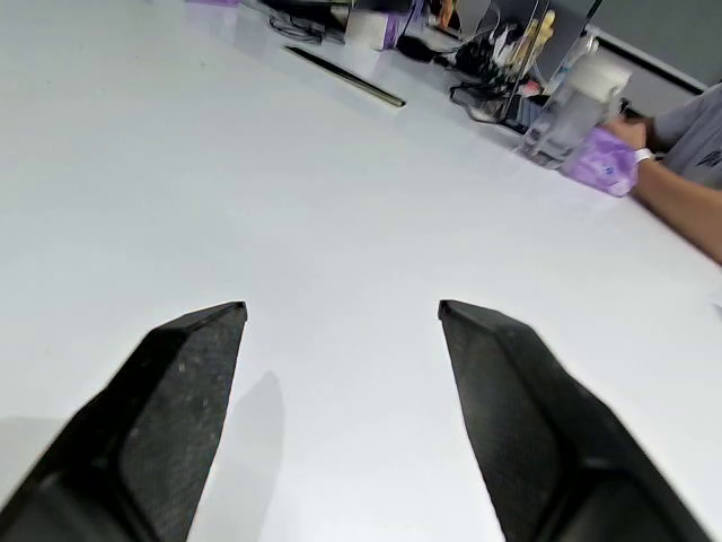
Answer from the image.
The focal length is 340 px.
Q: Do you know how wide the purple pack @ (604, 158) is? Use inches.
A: 3.5 inches
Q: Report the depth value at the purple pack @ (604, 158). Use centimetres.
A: 58.4 centimetres
